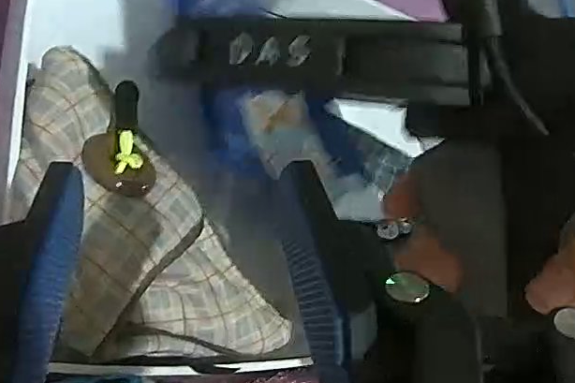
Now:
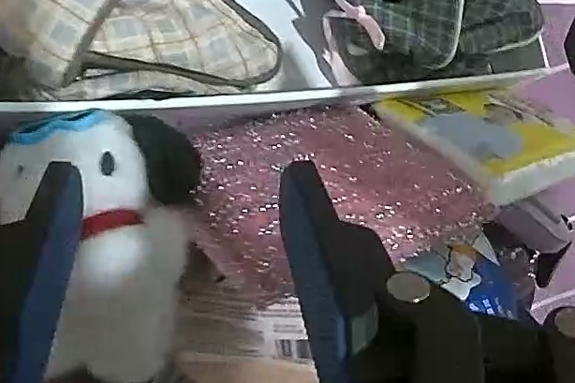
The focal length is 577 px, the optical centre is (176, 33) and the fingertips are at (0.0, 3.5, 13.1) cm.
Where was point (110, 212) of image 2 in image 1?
out of view
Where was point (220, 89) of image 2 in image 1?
[242, 361]
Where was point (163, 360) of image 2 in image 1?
out of view
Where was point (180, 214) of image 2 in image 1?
out of view
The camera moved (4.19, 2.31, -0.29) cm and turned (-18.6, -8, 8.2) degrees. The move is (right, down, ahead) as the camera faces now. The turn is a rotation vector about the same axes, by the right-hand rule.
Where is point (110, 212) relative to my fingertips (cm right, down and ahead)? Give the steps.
In image 1: out of view, so can't triangulate
Depth ≈ 13.8 cm
Right of the camera ≈ -1.6 cm
Down from the camera ≈ 4.5 cm
From the fingertips = (right, down, depth) - fingertips = (-1.6, 4.5, 13.8) - (0.0, 3.5, 13.1) = (-1.6, 1.0, 0.7) cm
Would closing now pinch that exact spot? maybe
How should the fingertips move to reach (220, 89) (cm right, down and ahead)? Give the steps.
In image 1: (242, 361)
Lens distortion: too large to triangulate
Depth ≈ 18.6 cm
Right of the camera = (x - centre x) × depth / focal length = (220 - 176) × 18.6 / 577 = 1.4 cm
Down from the camera = (y - centre y) × depth / focal length = (89 - 33) × 18.6 / 577 = 1.8 cm
From the fingertips = (right, down, depth) - fingertips = (1.4, 1.8, 18.6) - (0.0, 3.5, 13.1) = (1.4, -1.7, 5.5) cm
Would closing now pinch that exact spot? no
